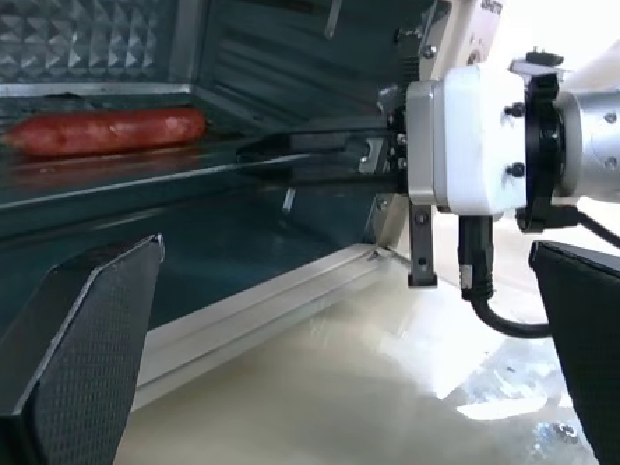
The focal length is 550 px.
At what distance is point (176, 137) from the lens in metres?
0.338

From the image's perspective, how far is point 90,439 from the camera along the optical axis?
0.070 meters

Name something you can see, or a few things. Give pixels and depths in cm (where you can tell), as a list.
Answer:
- silvery sausage tray [143,176]
- red sausage [101,131]: 30.3 cm

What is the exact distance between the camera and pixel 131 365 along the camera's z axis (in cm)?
8.6

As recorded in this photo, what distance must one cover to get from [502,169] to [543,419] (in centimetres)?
14.3

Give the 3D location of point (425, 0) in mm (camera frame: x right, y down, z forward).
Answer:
(61, -123, 288)

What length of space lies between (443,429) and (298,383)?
72 millimetres

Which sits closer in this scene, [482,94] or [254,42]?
[482,94]

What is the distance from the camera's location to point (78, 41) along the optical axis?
0.370 meters

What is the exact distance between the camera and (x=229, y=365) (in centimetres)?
25.6

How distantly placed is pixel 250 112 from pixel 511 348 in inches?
9.72

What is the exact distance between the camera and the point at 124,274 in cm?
8.4

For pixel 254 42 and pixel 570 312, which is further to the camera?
pixel 254 42

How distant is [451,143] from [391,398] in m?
0.130

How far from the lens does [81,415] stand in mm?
69

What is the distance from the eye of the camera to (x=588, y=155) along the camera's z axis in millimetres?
216

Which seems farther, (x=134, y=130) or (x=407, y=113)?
(x=134, y=130)

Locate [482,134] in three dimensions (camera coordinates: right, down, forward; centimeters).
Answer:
(6.6, -3.8, 21.1)
